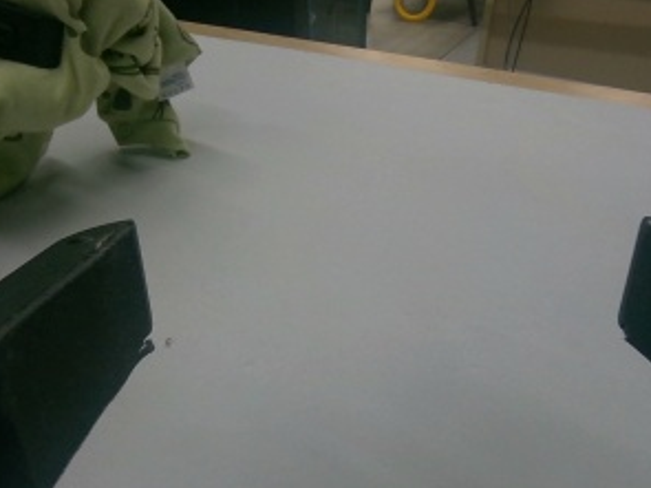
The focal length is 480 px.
[request] What's nearer the camera in this picture, the cloth located at column 5, row 91 or the point at column 468, row 138?
[reply] The cloth located at column 5, row 91
[request] Need depth of the point at column 146, row 20 from the camera.
[reply] Approx. 0.273 m
[request] Give me the range from the camera to the point at column 122, row 266.
[reply] Approx. 0.082 m
[request] The point at column 409, row 65 or the point at column 347, row 219: which one is farther away from the camera?
[reply] The point at column 409, row 65
[request] need distance the cloth located at column 5, row 91 to the point at column 146, row 20
[reply] Approx. 0.085 m
[request] What is the depth value of the point at column 623, row 65?
[reply] Approx. 1.328 m
[request] Need depth of the point at column 647, row 73 from the camera.
[reply] Approx. 1.310 m
